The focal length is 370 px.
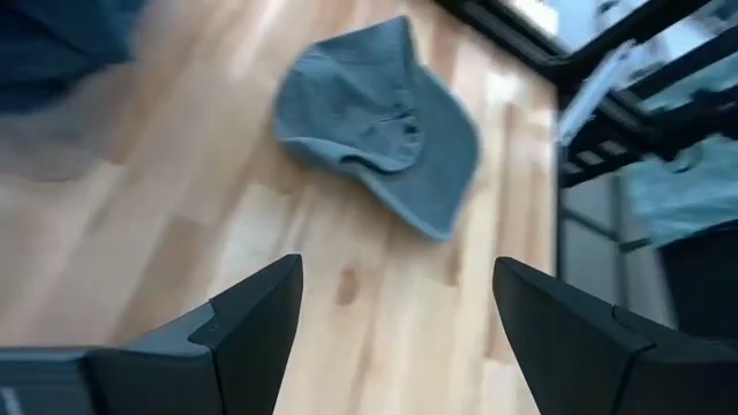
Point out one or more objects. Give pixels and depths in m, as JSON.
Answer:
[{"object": "cap", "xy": [381, 121], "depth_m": 0.390}]

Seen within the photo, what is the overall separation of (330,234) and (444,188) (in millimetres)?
138

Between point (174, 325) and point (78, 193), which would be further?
point (78, 193)

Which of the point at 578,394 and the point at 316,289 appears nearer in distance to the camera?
the point at 578,394

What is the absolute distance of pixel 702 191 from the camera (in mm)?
2052

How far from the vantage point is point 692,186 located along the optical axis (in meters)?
2.101

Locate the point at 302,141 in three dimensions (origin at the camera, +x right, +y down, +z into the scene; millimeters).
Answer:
(-55, -56, 298)

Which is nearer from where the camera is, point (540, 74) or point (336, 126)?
point (336, 126)

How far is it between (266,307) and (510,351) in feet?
1.243

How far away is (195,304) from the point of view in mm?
271

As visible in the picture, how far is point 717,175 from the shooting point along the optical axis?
201.9 cm

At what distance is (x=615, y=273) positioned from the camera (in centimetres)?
204.5

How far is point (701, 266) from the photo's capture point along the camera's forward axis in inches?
79.12

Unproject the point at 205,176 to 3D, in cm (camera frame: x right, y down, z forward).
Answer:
(-13.5, -2.8, 30.2)

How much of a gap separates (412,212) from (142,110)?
24.6 cm

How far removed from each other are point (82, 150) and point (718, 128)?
2.848 feet

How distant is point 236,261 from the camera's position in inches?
11.57

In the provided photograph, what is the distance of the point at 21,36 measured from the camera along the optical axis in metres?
0.177
